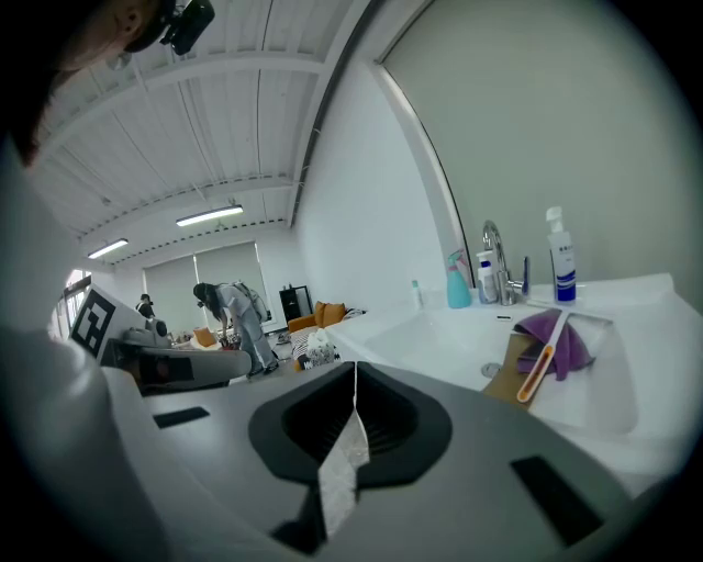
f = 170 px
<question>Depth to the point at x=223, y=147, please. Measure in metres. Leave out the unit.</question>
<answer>1.37</answer>
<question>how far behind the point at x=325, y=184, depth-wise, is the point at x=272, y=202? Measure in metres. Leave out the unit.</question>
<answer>1.35</answer>
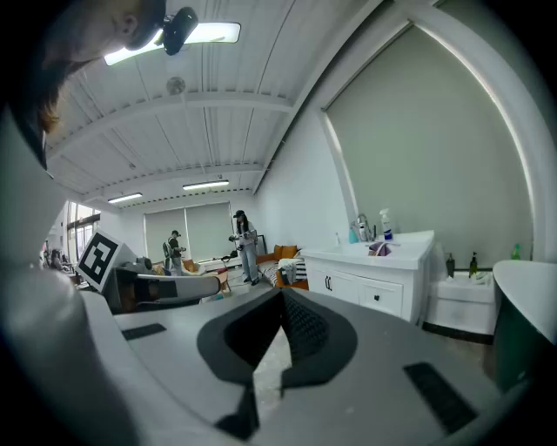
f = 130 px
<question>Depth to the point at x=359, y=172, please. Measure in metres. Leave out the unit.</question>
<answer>1.25</answer>
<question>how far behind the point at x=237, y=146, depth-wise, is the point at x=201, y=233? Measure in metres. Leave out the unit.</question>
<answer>1.68</answer>
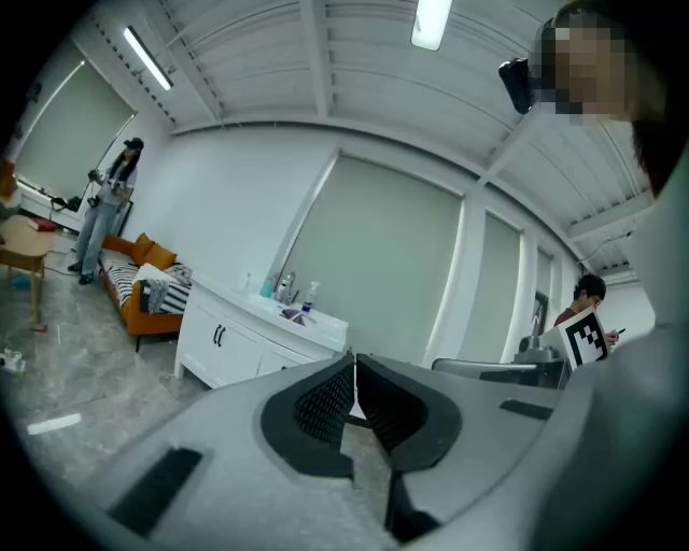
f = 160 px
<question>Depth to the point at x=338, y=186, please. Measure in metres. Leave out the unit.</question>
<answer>1.62</answer>
